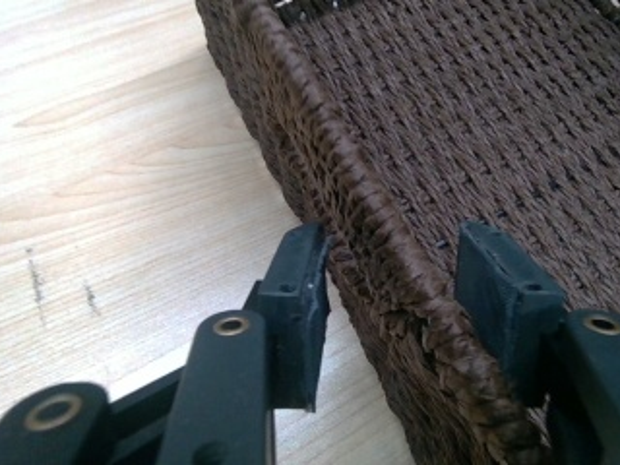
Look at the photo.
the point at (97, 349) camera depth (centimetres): 19
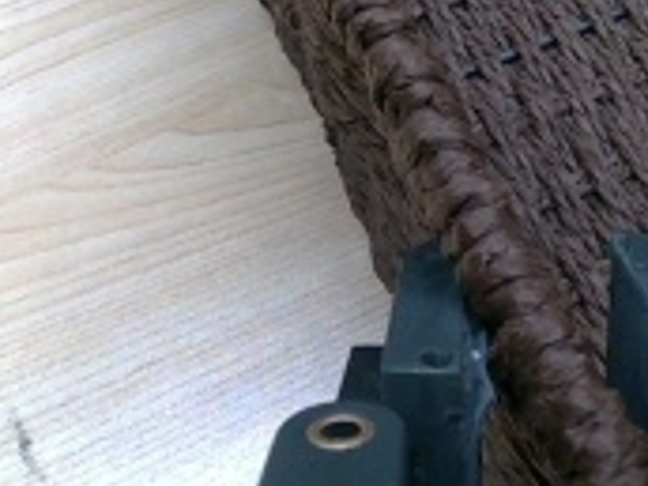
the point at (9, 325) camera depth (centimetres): 21
